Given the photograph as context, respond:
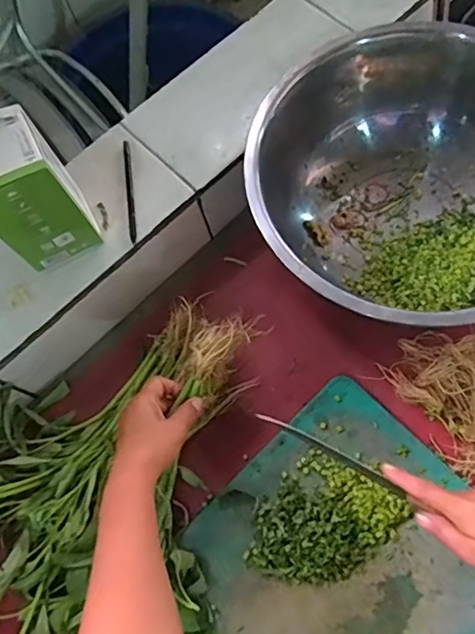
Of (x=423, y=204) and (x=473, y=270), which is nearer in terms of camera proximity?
(x=473, y=270)

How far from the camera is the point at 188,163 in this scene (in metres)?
0.680

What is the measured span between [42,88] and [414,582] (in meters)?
1.272

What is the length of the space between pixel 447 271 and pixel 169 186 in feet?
1.120

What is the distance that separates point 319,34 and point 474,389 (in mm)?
484

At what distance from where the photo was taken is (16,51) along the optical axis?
1390 millimetres

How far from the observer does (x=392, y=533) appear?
1.862ft

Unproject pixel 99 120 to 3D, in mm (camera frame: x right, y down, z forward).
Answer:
(-302, -437, 1259)

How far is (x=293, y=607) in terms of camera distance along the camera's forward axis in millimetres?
561

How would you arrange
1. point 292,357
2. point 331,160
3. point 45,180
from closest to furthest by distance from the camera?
point 45,180, point 292,357, point 331,160

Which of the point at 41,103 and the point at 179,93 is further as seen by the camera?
the point at 41,103

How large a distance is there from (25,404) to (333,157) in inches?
19.96

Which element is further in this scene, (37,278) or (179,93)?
(179,93)

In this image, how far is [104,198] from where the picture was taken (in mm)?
653

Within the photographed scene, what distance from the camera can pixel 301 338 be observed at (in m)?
0.687

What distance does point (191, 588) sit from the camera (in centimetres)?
57.6

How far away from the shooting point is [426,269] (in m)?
0.644

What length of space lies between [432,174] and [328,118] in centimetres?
17.5

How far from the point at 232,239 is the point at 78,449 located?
1.043 feet

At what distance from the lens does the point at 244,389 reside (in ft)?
2.136

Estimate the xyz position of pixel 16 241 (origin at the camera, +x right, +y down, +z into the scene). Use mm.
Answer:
(-217, -75, 569)

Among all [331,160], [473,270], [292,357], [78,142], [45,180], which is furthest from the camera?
[78,142]

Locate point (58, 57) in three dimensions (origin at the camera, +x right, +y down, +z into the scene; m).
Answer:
(-0.421, -0.617, 1.355)
